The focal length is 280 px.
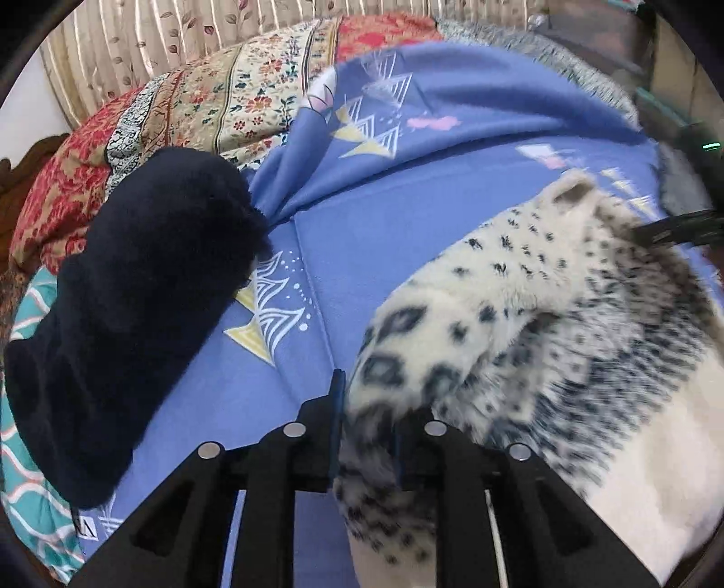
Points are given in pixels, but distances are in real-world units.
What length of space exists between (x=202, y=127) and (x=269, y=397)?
41.7 cm

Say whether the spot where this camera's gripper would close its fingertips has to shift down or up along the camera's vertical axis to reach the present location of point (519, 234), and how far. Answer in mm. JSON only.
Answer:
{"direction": "up", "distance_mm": 75}

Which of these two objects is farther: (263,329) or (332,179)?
(332,179)

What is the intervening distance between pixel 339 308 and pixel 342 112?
300 millimetres

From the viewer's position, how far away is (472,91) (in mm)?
316

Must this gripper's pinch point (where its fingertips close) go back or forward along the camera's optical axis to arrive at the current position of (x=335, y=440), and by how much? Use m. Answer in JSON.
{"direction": "back", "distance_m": 0.054}

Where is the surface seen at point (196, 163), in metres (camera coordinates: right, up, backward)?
(-0.171, 0.146, -0.223)

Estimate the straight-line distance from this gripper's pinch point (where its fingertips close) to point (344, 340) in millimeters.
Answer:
93

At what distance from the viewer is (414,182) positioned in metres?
0.310

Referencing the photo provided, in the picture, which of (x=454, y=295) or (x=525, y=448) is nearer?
(x=525, y=448)

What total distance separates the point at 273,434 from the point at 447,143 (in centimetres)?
39.6

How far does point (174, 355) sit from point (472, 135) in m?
0.466

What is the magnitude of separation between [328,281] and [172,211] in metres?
0.167

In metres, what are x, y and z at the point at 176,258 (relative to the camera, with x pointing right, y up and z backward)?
(-0.165, 0.042, -0.205)

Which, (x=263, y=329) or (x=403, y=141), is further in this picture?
(x=403, y=141)

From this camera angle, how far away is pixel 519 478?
0.175 ft

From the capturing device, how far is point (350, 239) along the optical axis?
0.279 meters

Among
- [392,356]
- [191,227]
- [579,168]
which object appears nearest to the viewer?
[392,356]

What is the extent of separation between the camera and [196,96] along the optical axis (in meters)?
0.314

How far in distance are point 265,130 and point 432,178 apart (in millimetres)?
253

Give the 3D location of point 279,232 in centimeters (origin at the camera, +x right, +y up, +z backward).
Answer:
(-9.6, 8.5, -30.5)

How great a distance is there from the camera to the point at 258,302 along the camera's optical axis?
255 mm

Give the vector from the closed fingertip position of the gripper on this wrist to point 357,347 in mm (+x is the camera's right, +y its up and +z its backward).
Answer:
(-4, 2, -87)

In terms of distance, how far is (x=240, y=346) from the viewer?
235 mm

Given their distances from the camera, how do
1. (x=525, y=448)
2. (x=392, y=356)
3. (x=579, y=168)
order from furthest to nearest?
(x=579, y=168)
(x=392, y=356)
(x=525, y=448)

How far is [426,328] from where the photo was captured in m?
0.101

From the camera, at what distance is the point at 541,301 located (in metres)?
0.126
